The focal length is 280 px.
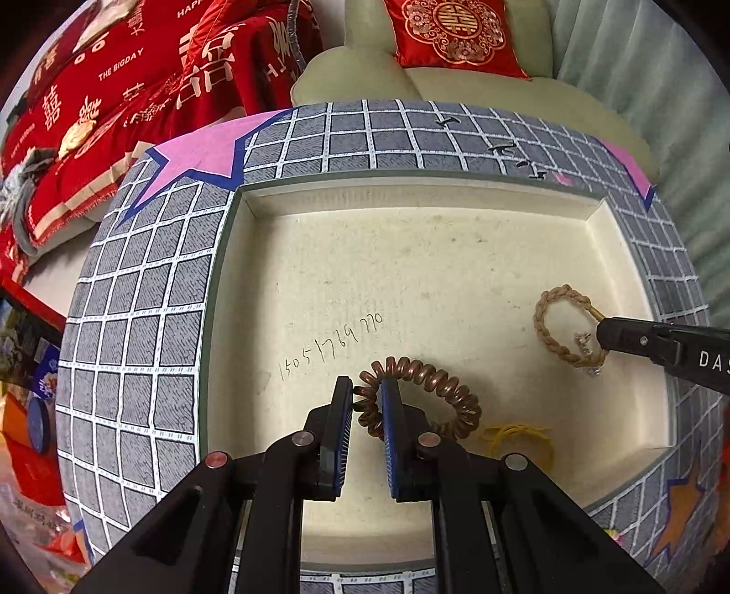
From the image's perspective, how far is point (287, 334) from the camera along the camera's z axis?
0.511ft

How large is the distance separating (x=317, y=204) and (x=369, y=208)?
36 mm

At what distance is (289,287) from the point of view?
167mm

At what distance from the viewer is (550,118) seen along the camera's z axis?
0.443 meters

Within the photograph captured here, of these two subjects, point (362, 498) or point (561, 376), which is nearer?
point (362, 498)

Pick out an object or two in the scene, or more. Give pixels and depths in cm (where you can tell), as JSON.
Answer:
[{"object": "brown coiled spiral hair tie", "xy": [438, 389]}, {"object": "pale green armchair", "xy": [456, 87], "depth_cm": 48.3}, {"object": "tablecloth", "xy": [137, 343], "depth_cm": 15.6}, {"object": "yellow thread ring", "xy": [520, 437]}, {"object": "shallow cream tray", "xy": [456, 192], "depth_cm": 17.7}]

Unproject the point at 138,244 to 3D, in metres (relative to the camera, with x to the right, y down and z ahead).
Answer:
(-0.211, -0.062, 0.189)

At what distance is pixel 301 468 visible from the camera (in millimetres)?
66

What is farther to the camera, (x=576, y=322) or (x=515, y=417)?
(x=576, y=322)

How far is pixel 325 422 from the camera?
8.4 centimetres

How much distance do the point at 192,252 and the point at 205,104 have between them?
1.974 feet

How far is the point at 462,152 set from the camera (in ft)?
0.717

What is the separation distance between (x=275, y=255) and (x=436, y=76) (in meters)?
0.688

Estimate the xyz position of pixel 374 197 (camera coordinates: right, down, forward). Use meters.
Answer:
(0.004, -0.078, 0.180)

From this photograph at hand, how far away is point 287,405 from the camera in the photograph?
141 millimetres

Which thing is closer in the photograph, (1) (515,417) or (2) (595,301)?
(1) (515,417)

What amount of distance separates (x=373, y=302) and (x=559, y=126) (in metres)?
0.381

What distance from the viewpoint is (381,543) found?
0.114m
